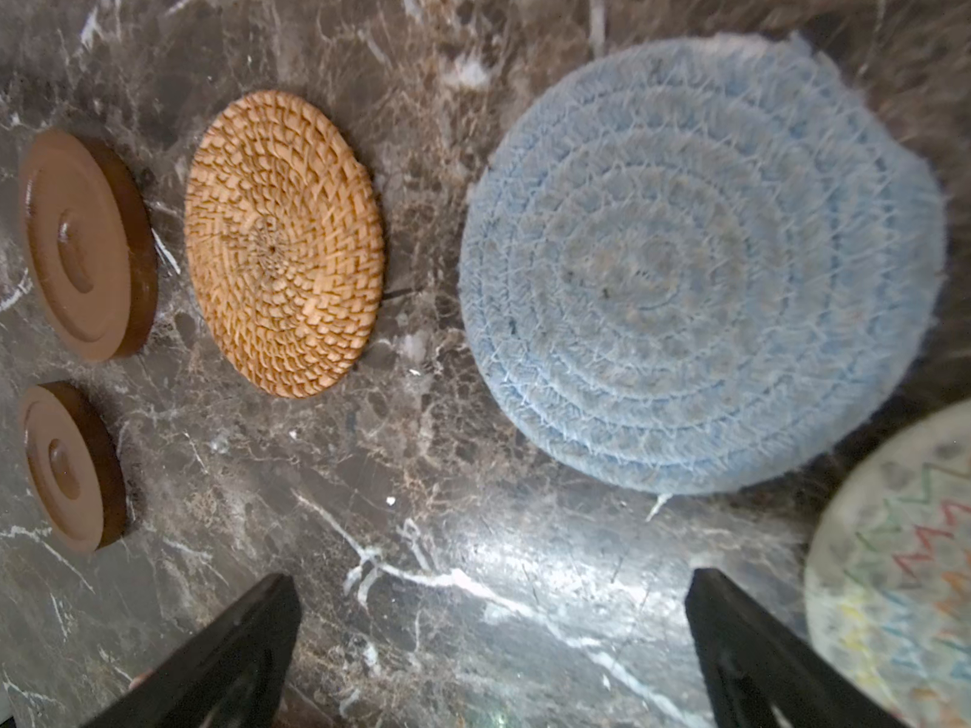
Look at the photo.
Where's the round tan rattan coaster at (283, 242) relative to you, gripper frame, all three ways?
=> 3.1 inches left, 2.2 inches up and 3.8 inches forward
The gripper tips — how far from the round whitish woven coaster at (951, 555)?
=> about 4.0 inches
